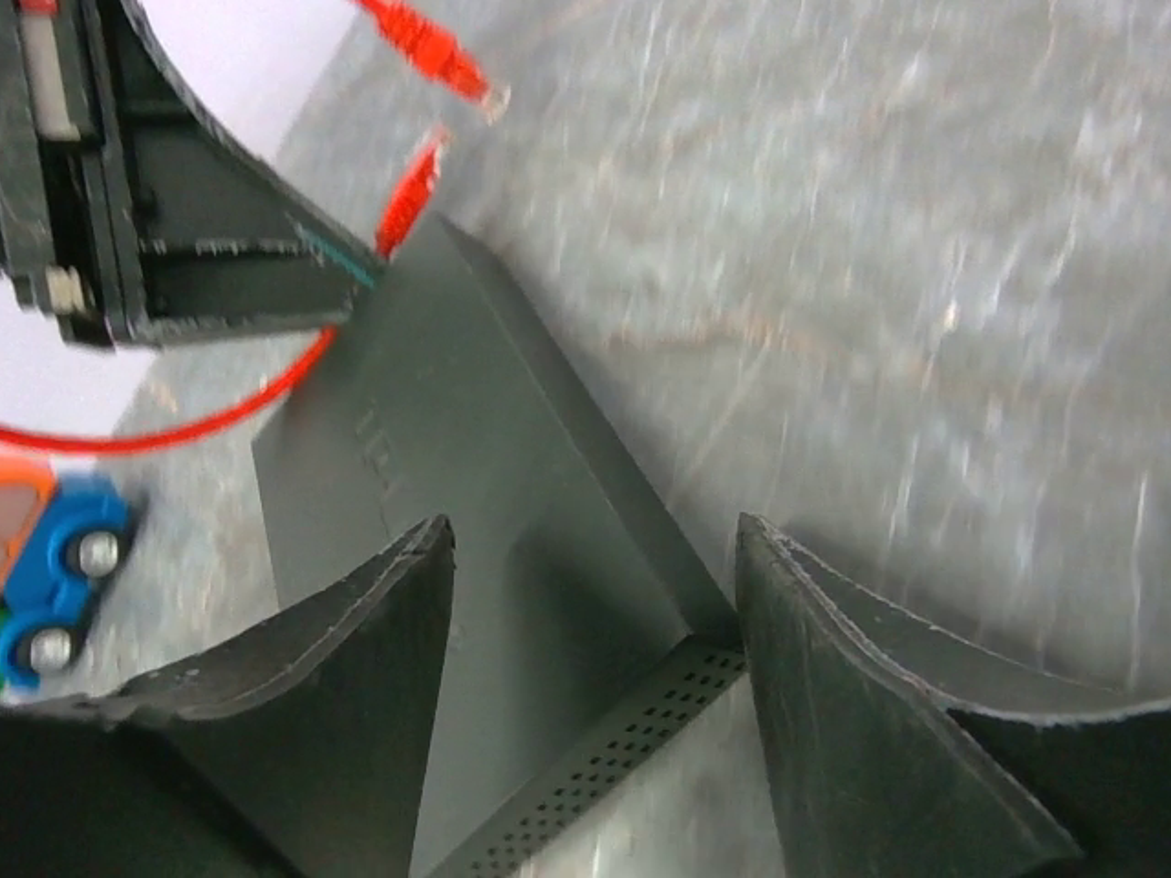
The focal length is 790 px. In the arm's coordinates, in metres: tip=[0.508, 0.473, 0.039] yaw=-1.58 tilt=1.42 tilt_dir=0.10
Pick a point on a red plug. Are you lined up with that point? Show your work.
Red plug: pixel (418, 183)
Where the gripper would land if it went straight down: (601, 536)
Error right in the image ≈ -0.073 m
Error up in the image ≈ 0.139 m
Image right, in the arm's axes = (cos(yaw), sin(yaw)) = (cos(-1.58), sin(-1.58)) = (-0.009, -1.000)
Image up, in the arm's axes = (-sin(yaw), cos(yaw)) = (1.000, -0.009)
Move = error right * image right + error up * image up = -0.073 * (-0.009, -1.000) + 0.139 * (1.000, -0.009) = (0.140, 0.072) m
Target = tip + move = (0.508, 0.473) + (0.140, 0.072) = (0.648, 0.545) m
Length of the move = sqrt(0.140^2 + 0.072^2) = 0.157 m
Lined up (within 0.02 m)? 0.157 >= 0.02, so no
